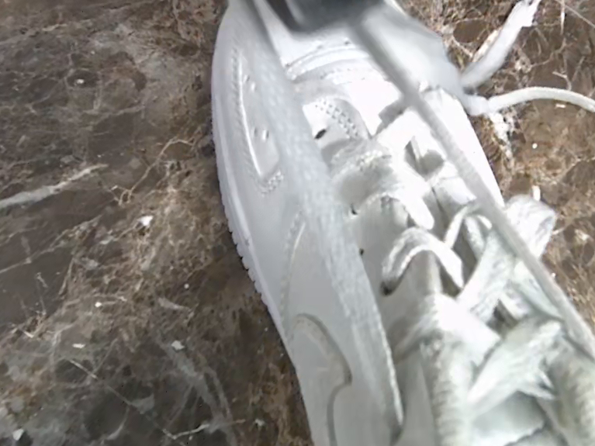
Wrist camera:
depth to point (566, 330) (mm): 82
nearest pick (point (33, 357), point (449, 322)): point (449, 322)
greater camera distance (point (131, 220), point (216, 34)): point (216, 34)
